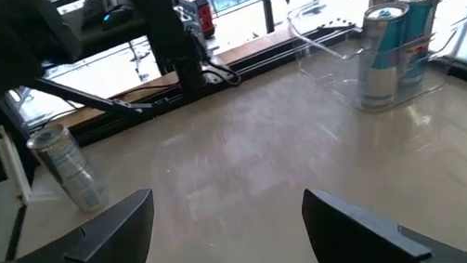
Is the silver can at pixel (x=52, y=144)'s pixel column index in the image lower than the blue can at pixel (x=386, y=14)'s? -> yes
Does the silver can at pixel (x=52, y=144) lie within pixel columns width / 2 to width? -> no
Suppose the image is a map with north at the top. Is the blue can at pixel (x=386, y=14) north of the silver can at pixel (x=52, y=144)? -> yes
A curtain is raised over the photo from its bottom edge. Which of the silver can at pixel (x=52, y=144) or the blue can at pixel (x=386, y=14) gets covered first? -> the silver can
